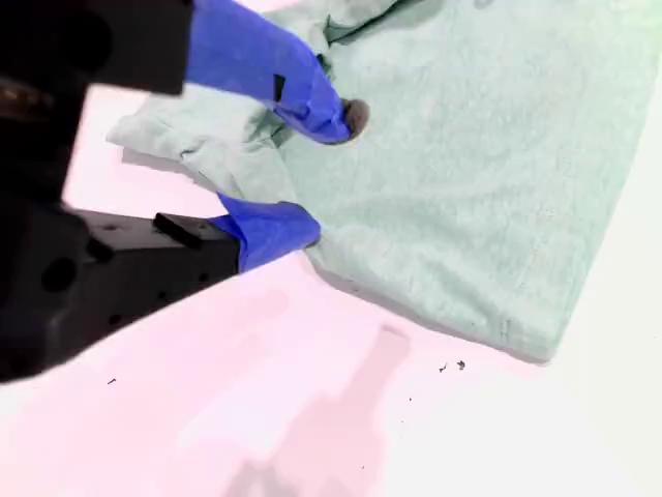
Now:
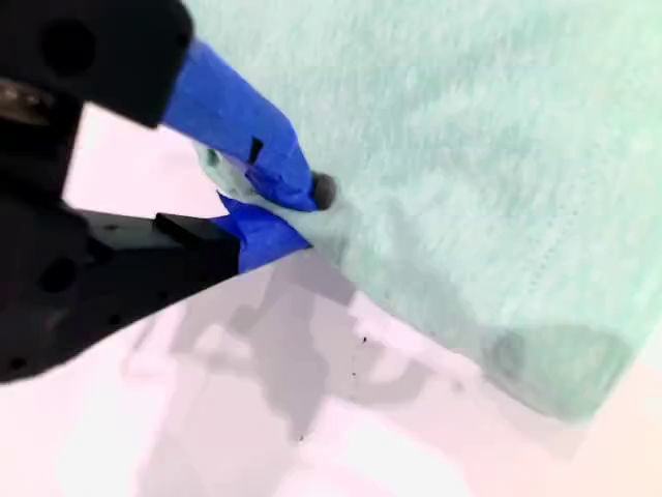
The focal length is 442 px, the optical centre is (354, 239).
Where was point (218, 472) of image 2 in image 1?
[299, 472]
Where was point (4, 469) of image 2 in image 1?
out of view
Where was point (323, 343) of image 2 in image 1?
[377, 373]
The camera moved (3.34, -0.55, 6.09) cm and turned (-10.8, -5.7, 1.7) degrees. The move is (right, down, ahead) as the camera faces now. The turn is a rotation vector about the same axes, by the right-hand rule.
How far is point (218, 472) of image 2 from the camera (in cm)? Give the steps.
In image 1: (299, 472)
Lens distortion: too large to triangulate
Depth by eye ≈ 11.4 cm
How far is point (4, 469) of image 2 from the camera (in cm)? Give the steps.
In image 1: out of view, so can't triangulate
Depth by eye ≈ 16.4 cm
